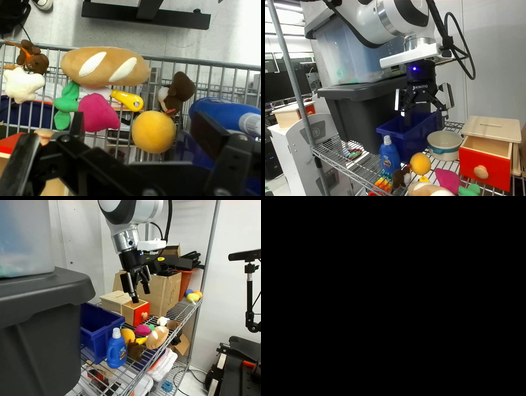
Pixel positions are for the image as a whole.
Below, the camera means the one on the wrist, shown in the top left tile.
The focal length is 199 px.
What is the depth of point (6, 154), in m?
0.264
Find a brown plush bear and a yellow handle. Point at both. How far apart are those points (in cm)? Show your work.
Brown plush bear: pixel (37, 60), depth ≈ 32.3 cm
Yellow handle: pixel (128, 100), depth ≈ 33.1 cm
Gap in the image plane ≈ 16.2 cm
Depth gap = 33.1 − 32.3 = 0.8 cm
Total distance = √(gap in the image plane² + depth gap²) = √(16.2² + 0.8²) = 16.2 cm
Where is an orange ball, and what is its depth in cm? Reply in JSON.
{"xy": [154, 131], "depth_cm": 29.1}
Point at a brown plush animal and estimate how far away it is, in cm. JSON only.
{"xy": [178, 91], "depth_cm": 30.1}
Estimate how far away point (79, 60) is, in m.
0.298
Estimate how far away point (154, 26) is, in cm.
104.9
